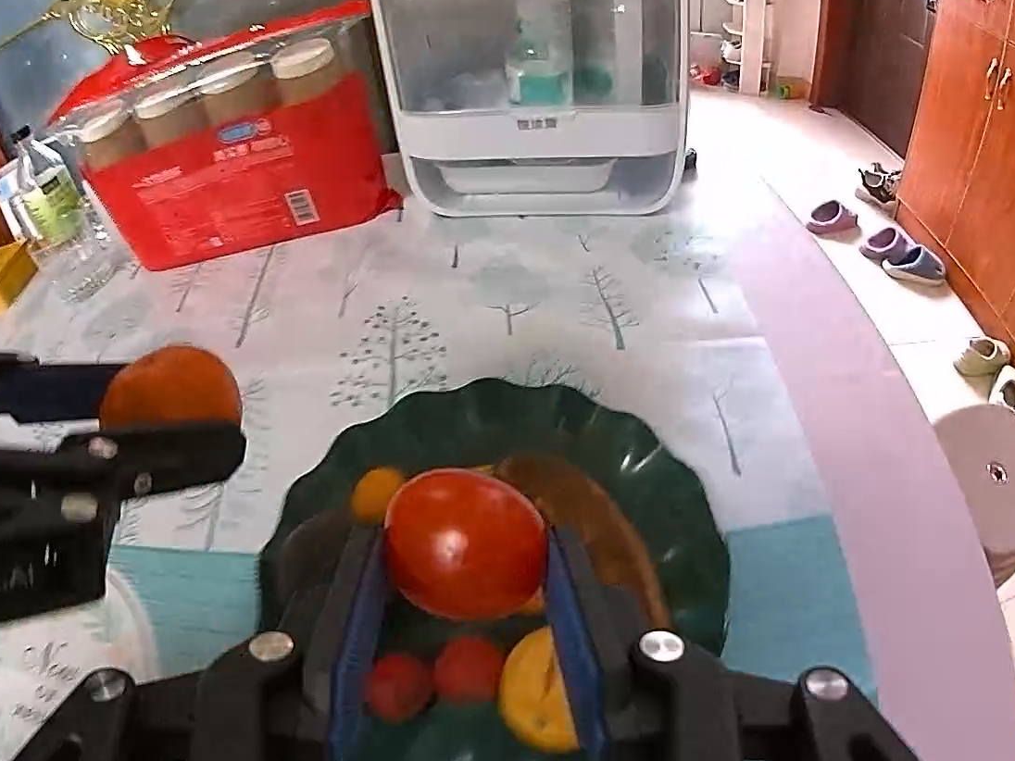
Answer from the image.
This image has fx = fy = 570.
Could a parallel gripper set to 6 cm close around the red tomato seen at (463,541)?
Answer: Yep
Tell me which of the white appliance and the dark green plate is more distant from the lens.
Answer: The white appliance
If you stretched a string from the dark green plate seen at (453,758) straight to the white appliance seen at (531,6), how long would it be?
Answer: 49.4 cm
